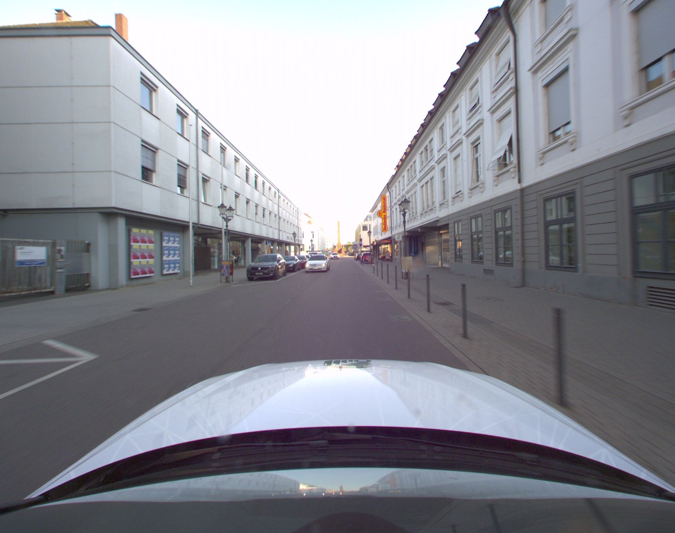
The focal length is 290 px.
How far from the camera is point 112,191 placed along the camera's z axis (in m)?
13.0

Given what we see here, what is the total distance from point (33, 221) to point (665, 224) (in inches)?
867

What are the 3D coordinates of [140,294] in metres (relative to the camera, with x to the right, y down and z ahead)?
(-7.94, 1.09, 12.05)

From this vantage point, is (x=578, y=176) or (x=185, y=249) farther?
(x=185, y=249)

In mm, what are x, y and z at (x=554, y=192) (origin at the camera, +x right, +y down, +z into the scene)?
(7189, -2419, 9334)

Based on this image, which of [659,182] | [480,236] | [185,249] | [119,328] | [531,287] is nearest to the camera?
[119,328]

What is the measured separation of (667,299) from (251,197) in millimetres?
31925

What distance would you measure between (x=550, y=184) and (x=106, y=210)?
17.9 metres

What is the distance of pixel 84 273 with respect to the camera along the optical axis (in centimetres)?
1323

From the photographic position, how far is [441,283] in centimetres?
1323

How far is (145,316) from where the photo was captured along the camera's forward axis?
7.84 metres

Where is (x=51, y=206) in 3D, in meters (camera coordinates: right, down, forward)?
(-12.64, -2.67, 13.06)

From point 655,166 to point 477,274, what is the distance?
9310 millimetres

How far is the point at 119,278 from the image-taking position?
1397 cm

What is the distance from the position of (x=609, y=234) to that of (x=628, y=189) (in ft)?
3.96

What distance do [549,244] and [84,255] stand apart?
18.8 metres

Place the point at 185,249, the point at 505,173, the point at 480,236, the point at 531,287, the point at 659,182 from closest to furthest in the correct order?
the point at 659,182, the point at 531,287, the point at 505,173, the point at 480,236, the point at 185,249

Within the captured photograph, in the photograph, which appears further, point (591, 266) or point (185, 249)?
point (185, 249)

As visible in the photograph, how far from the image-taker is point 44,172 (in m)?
13.0

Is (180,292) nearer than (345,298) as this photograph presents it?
No

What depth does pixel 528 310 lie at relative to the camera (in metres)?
7.09

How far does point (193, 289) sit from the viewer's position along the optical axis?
13.7 meters

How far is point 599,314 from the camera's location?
6.37 metres
